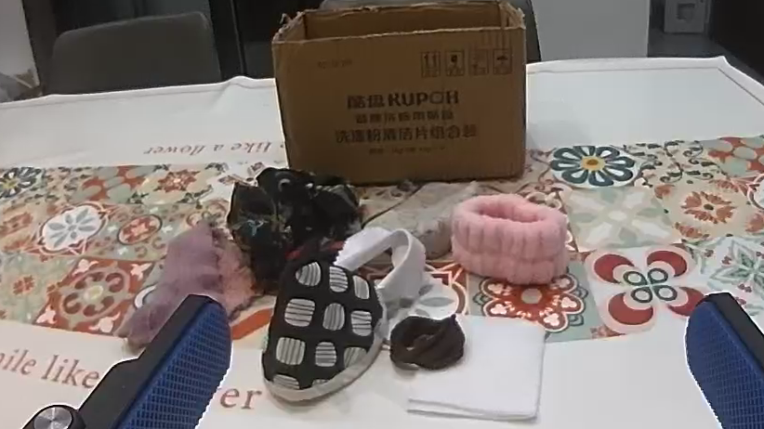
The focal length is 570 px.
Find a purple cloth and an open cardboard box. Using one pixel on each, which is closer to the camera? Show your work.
Purple cloth: pixel (183, 275), depth ≈ 39.3 cm
Open cardboard box: pixel (401, 94), depth ≈ 52.0 cm
Compare the depths: 39.3 < 52.0
Closer to the camera: purple cloth
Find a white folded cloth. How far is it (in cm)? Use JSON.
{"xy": [486, 377], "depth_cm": 33.3}
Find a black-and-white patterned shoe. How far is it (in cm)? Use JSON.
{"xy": [322, 321], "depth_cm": 32.4}
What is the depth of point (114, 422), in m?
0.066
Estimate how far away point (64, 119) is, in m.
0.789
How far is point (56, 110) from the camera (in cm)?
82.7
